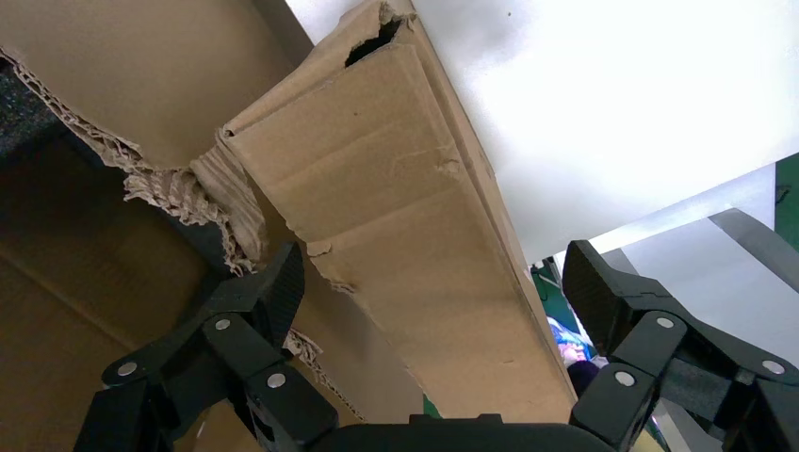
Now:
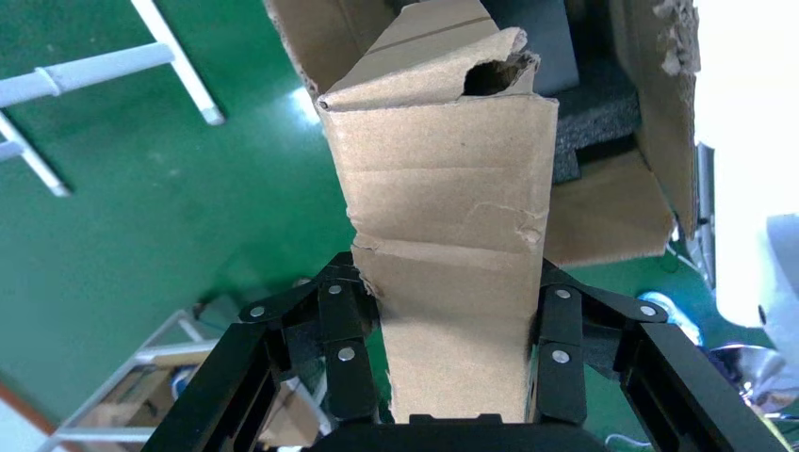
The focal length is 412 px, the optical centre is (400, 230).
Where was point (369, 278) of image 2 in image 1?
moved
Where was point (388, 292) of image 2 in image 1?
moved
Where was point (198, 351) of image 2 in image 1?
out of view
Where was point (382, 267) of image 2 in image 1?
moved
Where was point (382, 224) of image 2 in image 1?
moved
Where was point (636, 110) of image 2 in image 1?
hidden
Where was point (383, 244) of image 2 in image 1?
moved
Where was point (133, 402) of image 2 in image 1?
out of view
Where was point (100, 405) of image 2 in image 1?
out of view
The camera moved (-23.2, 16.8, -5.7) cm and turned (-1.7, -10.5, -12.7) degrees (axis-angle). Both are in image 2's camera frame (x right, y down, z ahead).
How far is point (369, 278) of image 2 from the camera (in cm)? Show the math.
Same point in image 1: it moved, so can't triangulate
Depth by eye ≈ 13.0 cm
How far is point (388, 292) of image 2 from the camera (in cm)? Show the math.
Same point in image 1: it moved, so can't triangulate
Depth by eye ≈ 13.0 cm
